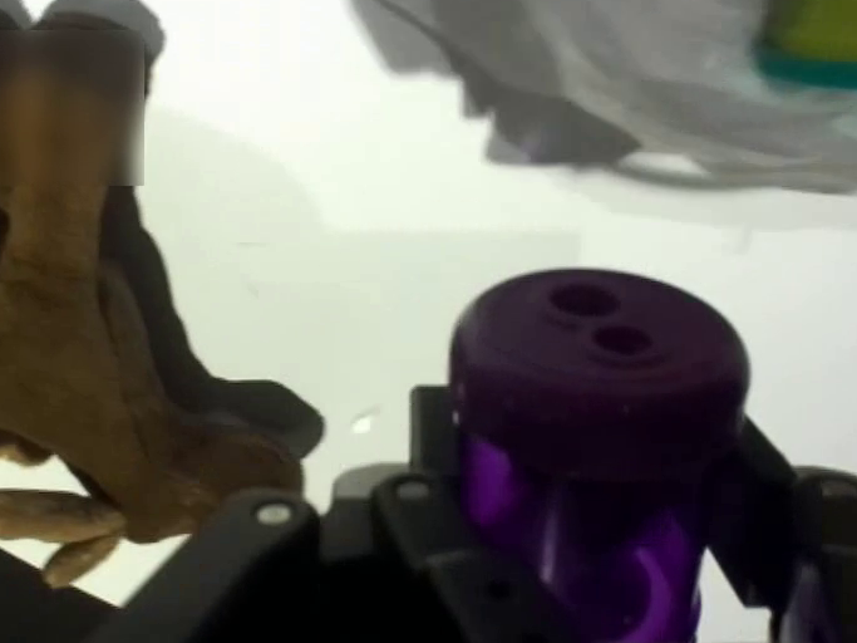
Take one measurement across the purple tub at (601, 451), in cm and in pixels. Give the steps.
True size ~ 4.2 cm
Edge pixels: (458, 433), (729, 478)
Apparent size = sqrt((729 - 458)**2 + (478 - 433)**2) = 275 px
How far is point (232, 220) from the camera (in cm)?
29.9
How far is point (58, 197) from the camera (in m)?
0.24
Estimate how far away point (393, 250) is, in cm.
31.0
